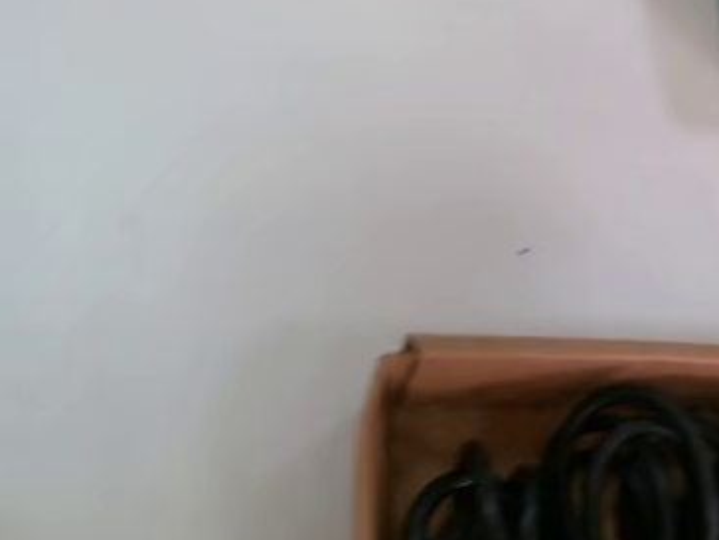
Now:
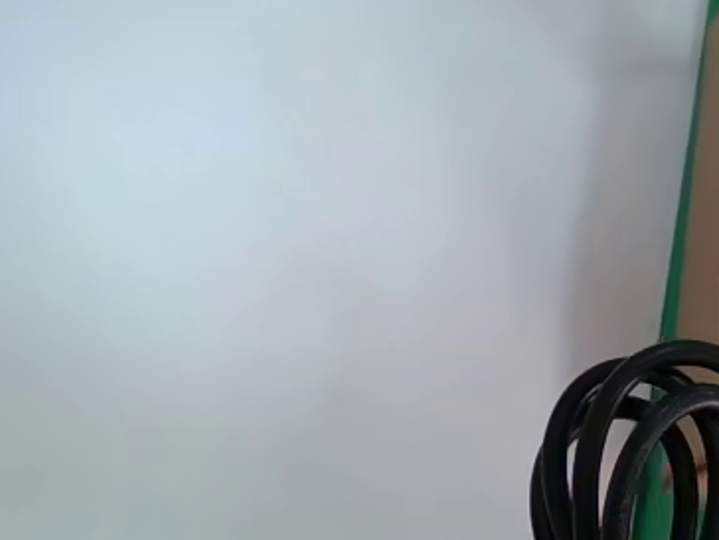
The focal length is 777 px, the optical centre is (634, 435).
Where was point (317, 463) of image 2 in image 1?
[461, 69]
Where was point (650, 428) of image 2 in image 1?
moved
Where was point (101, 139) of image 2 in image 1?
out of view
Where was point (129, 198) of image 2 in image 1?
out of view
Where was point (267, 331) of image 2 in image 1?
out of view
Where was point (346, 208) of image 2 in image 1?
out of view
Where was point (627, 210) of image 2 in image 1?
out of view
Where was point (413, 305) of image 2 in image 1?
out of view
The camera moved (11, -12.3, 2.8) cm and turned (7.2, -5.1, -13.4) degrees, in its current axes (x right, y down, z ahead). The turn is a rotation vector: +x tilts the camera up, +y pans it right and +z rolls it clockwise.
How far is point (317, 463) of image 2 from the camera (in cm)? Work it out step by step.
Same point in image 1: (461, 69)
Lens distortion: small
Without the rotation = (461, 69) rotated by (-7.2, 5.1, 13.4) degrees = (611, 165)
Shift in y = 165 - 463 = -298 px
Pixels from centre = 165 - 435 = -270 px
Depth = (focal length * move down - pixels from centre * move ahead) / shift = (777 * (-12.3) - (-270) * 2.8) / (-298) = (-9557.1 - (-756)) / (-298) = -8801.1 / (-298) = 29.5 cm
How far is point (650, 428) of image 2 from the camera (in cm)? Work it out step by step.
Same point in image 1: it moved, so can't triangulate
Estimated depth: about 14.1 cm
